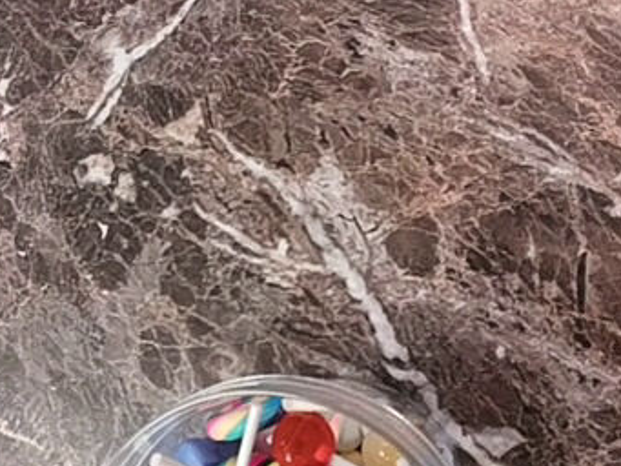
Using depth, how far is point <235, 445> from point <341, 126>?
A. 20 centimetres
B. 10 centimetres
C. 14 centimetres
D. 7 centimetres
B. 10 centimetres
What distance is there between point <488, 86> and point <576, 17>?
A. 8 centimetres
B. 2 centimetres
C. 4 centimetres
C. 4 centimetres
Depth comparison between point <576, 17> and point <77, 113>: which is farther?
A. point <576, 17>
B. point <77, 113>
B. point <77, 113>
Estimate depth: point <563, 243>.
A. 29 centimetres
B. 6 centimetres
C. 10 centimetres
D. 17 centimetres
D. 17 centimetres
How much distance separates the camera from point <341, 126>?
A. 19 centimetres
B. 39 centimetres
A. 19 centimetres
